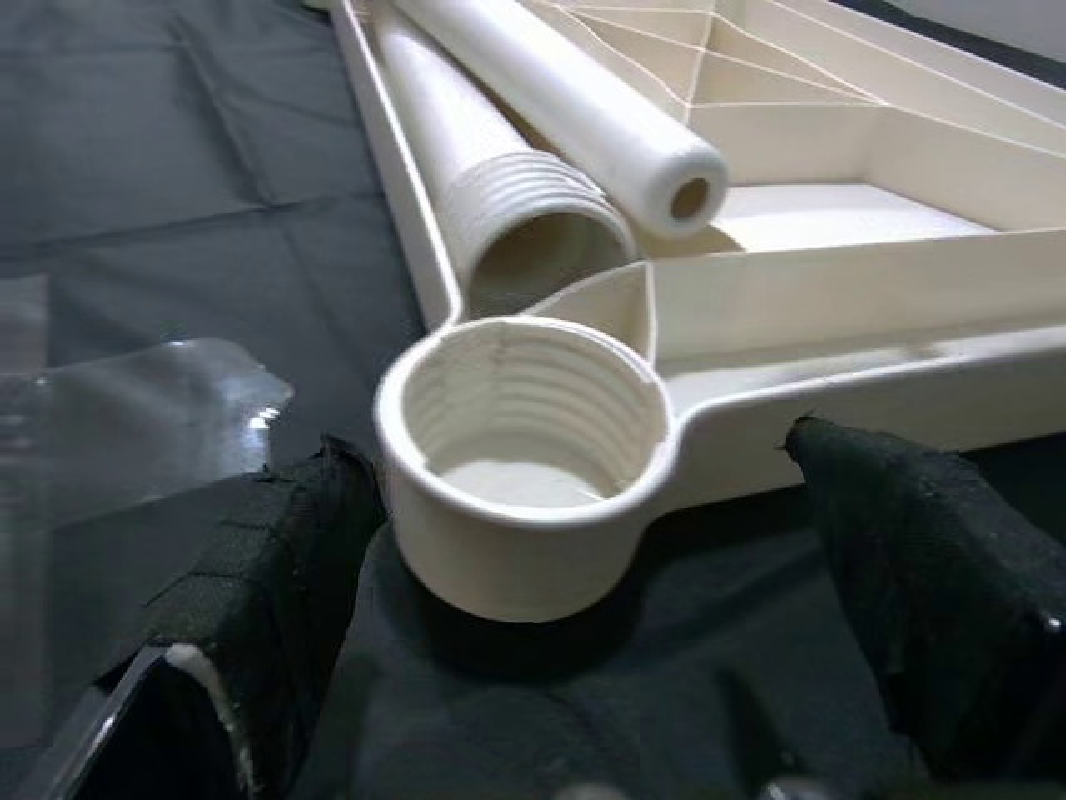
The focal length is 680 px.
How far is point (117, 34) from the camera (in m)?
0.35
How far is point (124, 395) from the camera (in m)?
0.17
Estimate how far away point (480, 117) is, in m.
0.23
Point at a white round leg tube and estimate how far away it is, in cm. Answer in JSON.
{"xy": [653, 165], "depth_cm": 17.5}
